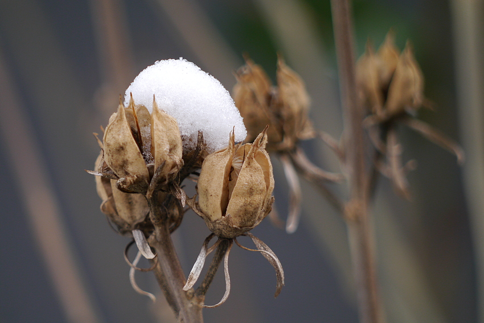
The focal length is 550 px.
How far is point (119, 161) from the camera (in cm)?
11.7
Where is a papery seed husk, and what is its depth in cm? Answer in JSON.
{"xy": [251, 187], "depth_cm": 11.9}
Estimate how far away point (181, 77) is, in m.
0.131
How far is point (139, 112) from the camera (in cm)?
12.2
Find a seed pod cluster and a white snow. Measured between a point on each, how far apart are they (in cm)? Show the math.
Seed pod cluster: pixel (138, 165), depth ≈ 11.7 cm
White snow: pixel (189, 102), depth ≈ 13.0 cm
Gap in the image plane ≈ 1.8 cm
Depth gap = 13.0 - 11.7 = 1.3 cm
Distance = √(gap in the image plane² + depth gap²) = √(1.8² + 1.3²) = 2.2 cm
